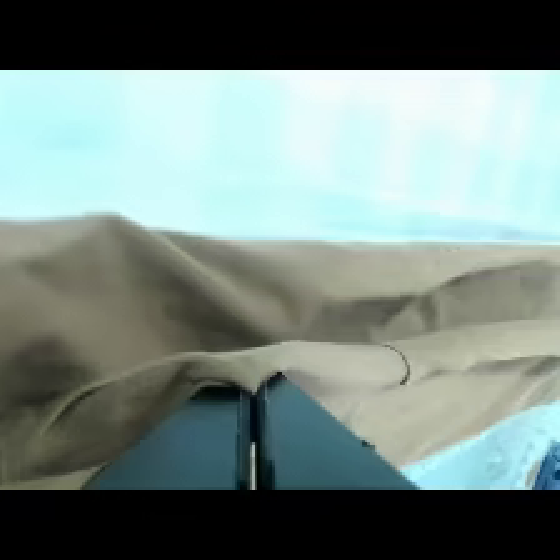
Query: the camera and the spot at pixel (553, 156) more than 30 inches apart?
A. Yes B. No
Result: B. No
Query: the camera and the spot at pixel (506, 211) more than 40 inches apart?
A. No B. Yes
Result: A. No
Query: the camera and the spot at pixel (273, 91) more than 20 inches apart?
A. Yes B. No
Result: B. No
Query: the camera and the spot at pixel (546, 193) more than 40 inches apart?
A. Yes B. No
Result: B. No
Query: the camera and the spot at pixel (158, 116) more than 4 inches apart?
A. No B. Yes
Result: B. Yes
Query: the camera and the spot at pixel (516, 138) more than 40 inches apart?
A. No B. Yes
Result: A. No
